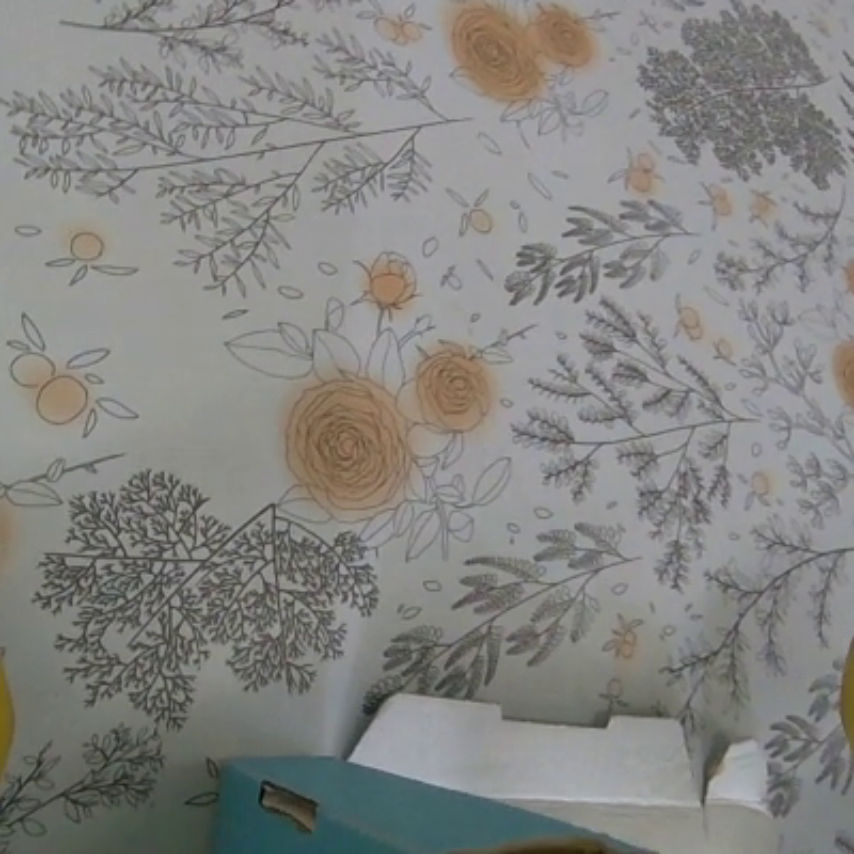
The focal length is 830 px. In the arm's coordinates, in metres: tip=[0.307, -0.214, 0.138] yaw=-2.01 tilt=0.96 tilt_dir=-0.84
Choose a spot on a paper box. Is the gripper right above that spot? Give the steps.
Paper box: pixel (299, 818)
Going straight down, the gripper lands at: (162, 699)
Offset right in the picture: about 0.012 m
Offset up in the picture: about -0.021 m
Picture right, in the arm's axes = (cos(yaw), sin(yaw)) = (cos(-2.01), sin(-2.01)) = (-0.425, -0.905)
Picture up, in the arm's axes = (-sin(yaw), cos(yaw)) = (0.905, -0.425)
Move = offset right * picture right + offset up * picture up = 0.012 * (-0.425, -0.905) + (-0.021) * (0.905, -0.425) = (-0.024, -0.002) m
Target = tip + move = (0.307, -0.214) + (-0.024, -0.002) = (0.283, -0.216) m
Distance to move = sqrt((-0.024)^2 + (-0.002)^2) = 0.024 m
Lined up (within 0.02 m)? 0.024 >= 0.02, so no
